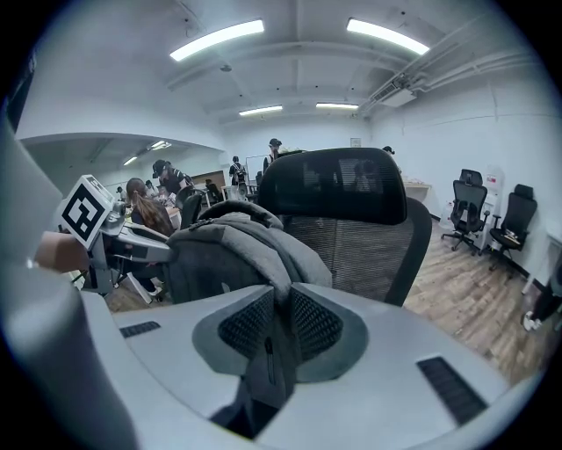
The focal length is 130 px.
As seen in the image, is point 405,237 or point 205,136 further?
point 205,136

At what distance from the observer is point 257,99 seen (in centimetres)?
324.6

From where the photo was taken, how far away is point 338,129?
14.077 feet

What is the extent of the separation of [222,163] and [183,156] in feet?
5.858

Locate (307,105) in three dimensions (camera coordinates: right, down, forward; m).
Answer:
(0.855, -4.011, 3.717)

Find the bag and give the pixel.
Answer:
(223, 250)

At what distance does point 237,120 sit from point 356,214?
591.1 centimetres

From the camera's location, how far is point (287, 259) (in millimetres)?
125

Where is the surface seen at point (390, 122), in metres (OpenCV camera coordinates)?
(3.331, -3.072, 2.867)

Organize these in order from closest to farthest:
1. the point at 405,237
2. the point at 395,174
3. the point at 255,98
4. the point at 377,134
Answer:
the point at 395,174 → the point at 405,237 → the point at 255,98 → the point at 377,134

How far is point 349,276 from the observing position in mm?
314

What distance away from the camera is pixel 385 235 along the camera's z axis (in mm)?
275

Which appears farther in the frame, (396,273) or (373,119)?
(373,119)

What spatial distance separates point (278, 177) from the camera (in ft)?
1.132

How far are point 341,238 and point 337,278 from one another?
10.9cm

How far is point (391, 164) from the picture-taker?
0.202 meters

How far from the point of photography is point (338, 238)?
0.326m

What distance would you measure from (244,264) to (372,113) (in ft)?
20.742
